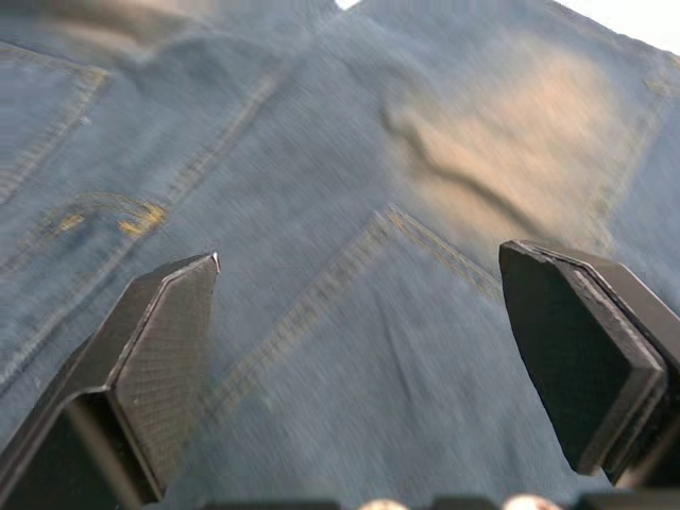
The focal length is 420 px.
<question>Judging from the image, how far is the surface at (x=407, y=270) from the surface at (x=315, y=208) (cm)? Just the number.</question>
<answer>5.2</answer>
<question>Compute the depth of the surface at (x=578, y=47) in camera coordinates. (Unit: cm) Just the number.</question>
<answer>27.6</answer>
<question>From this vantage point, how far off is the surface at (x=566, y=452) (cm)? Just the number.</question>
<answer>7.2</answer>
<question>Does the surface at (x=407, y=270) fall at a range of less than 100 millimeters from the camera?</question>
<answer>no</answer>
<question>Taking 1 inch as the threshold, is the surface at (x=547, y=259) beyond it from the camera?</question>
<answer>yes</answer>
